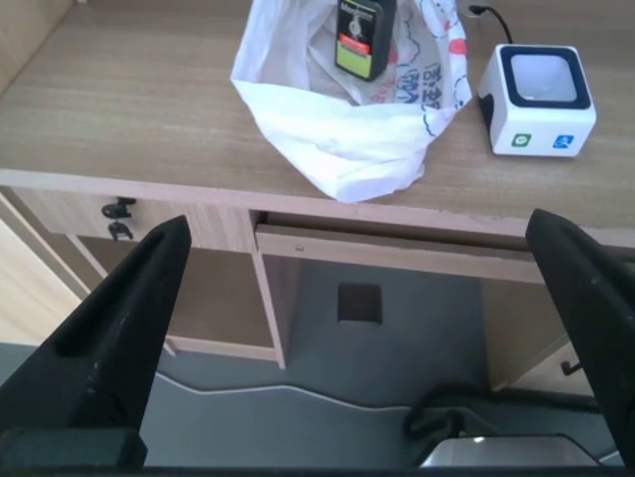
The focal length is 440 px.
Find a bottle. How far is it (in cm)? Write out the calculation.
Pixel: (367, 27)
Edges: (338, 38), (390, 40)
Apparent span = √((390 - 338)² + (40 - 38)²) = 52 px
True span ≈ 6.2 cm
Depth = focal length × true span / apparent span = 440 × 6.2 / 52 = 52.5 cm
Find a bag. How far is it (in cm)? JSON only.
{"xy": [352, 127], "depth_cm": 39.8}
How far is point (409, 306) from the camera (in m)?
1.139
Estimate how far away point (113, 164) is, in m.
0.456
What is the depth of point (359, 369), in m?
1.045
